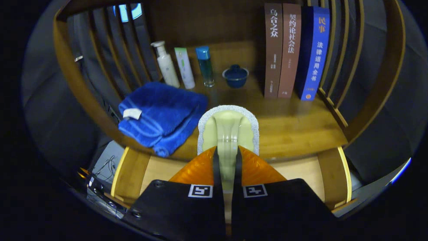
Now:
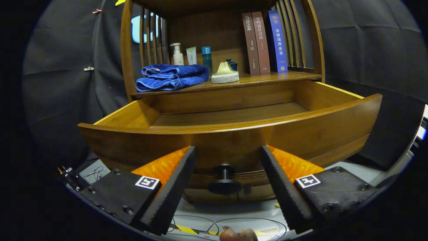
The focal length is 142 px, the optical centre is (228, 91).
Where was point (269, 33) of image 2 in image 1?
[306, 46]
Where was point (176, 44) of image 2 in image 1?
[159, 45]
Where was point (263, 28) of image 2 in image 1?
[297, 36]
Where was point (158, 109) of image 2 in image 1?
hidden
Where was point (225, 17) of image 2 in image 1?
out of view
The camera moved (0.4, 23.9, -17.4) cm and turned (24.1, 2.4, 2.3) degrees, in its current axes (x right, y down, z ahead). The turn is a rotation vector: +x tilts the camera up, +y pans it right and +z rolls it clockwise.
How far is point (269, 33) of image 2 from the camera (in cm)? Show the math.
Match in image 1: (306, 46)
Lens distortion: too large to triangulate
Depth ≈ 48.0 cm
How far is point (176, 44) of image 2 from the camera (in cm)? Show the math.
Match in image 1: (159, 45)
Lens distortion: too large to triangulate
Depth ≈ 54.7 cm
